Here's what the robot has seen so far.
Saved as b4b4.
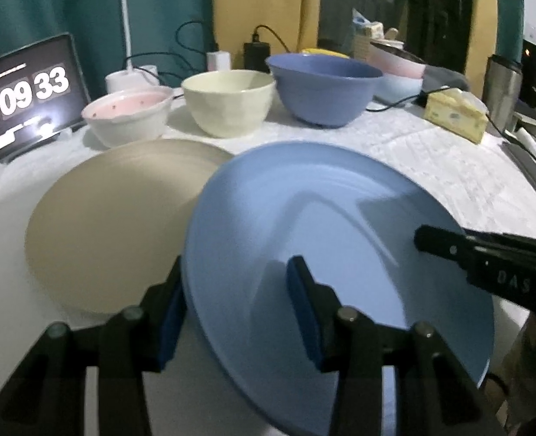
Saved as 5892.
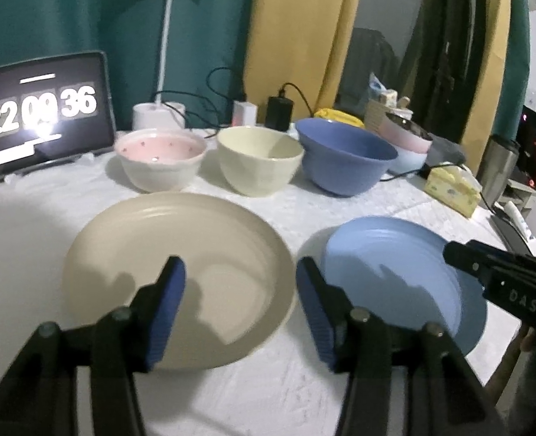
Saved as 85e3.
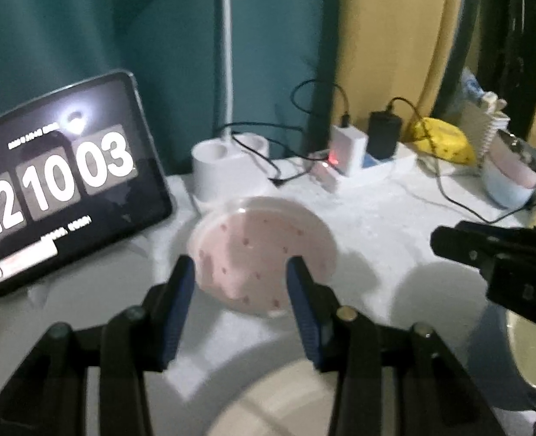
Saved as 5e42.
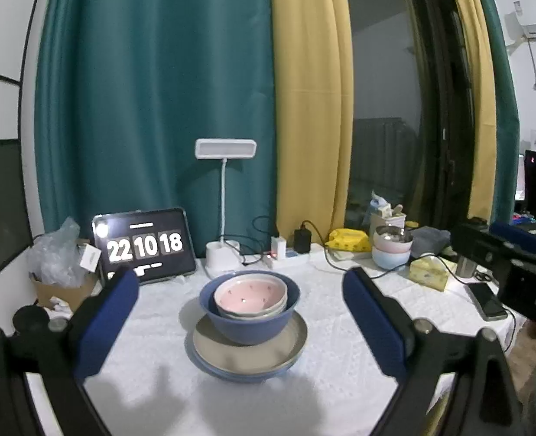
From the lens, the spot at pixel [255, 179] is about 74.8 centimeters away.
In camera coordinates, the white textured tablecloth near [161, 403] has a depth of 28.5 centimeters.
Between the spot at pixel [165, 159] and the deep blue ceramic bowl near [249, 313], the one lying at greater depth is the spot at pixel [165, 159].
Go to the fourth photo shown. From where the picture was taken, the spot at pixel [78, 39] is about 42.5 centimeters away.
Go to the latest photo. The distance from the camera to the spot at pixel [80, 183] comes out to 57.0 centimeters.
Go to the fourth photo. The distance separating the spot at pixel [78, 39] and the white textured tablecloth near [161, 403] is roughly 79.7 centimeters.
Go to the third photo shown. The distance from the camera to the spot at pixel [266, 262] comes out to 25.8 centimeters.
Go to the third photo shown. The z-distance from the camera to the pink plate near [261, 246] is 26.6 centimeters.
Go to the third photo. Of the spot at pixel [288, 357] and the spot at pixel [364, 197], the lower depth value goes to the spot at pixel [288, 357].
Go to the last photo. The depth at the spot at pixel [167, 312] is 49.7 centimeters.
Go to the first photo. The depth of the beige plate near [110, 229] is 18.2 centimeters.
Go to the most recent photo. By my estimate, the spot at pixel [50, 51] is 35.8 centimeters from the camera.
